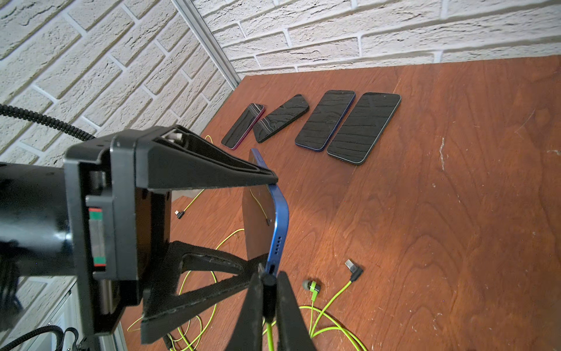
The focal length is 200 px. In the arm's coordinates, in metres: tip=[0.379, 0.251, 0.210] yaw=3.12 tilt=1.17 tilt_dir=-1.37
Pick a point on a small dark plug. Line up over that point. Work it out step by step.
Small dark plug: at (269, 281)
Going straight down, the gripper lands at: (272, 284)
Gap right in the image ≈ 0.005 m
Gap up in the image ≈ -0.001 m
Image right, in the arm's axes = (cos(yaw), sin(yaw)) = (cos(3.12), sin(3.12)) = (-1.000, 0.022)
Image up, in the arm's axes = (-sin(yaw), cos(yaw)) = (-0.022, -1.000)
Move = gap right · image right + gap up · image up = 0.005 · (-1.000, 0.022) + (-0.001) · (-0.022, -1.000) = (-0.005, 0.001) m
Target = tip + move = (0.379, 0.251) + (-0.005, 0.001) = (0.374, 0.252) m
Length of the move = √((-0.005)² + 0.001²) = 0.005 m
Lined up already (within 0.02 m)? 0.005 < 0.02, so yes
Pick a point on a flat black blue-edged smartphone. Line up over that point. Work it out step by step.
Flat black blue-edged smartphone: at (281, 218)
Going straight down, the gripper lands at: (272, 284)
Gap right in the image ≈ 0.004 m
Gap up in the image ≈ 0.032 m
Image right, in the arm's axes = (cos(yaw), sin(yaw)) = (cos(3.12), sin(3.12)) = (-1.000, 0.022)
Image up, in the arm's axes = (-sin(yaw), cos(yaw)) = (-0.022, -1.000)
Move = gap right · image right + gap up · image up = 0.004 · (-1.000, 0.022) + 0.032 · (-0.022, -1.000) = (-0.005, -0.032) m
Target = tip + move = (0.379, 0.251) + (-0.005, -0.032) = (0.374, 0.219) m
Length of the move = √((-0.005)² + (-0.032)²) = 0.032 m
Lined up already (within 0.02 m)? 0.032 ≥ 0.02, so no
